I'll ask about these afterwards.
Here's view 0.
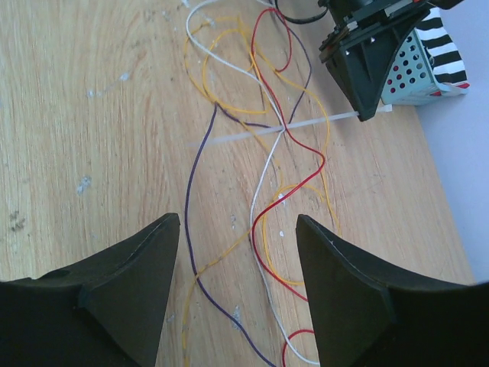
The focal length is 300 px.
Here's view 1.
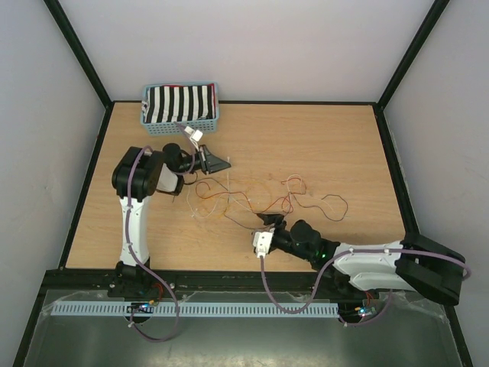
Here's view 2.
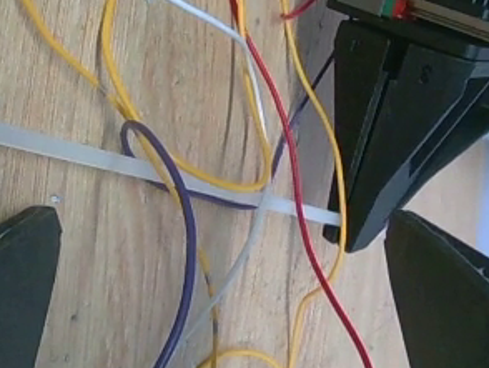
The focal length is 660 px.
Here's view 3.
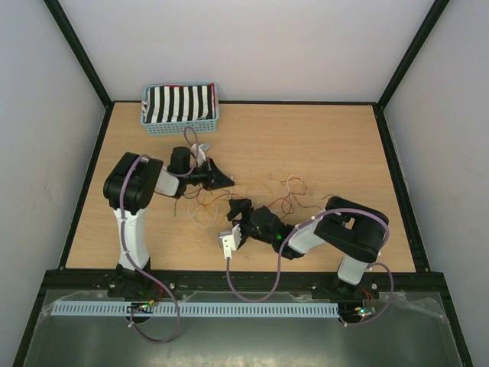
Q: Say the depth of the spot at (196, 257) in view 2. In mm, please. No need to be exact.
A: 216 mm
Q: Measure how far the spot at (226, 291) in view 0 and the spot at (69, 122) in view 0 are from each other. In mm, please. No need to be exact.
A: 157 mm
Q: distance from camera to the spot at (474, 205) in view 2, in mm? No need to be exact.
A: 593 mm
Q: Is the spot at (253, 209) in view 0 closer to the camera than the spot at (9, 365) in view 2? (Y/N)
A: N
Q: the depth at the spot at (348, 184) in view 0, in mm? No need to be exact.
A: 369 mm
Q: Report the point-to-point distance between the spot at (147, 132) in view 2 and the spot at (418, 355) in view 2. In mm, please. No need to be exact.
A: 93 mm
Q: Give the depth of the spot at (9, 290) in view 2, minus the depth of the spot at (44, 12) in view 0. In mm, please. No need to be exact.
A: -78 mm
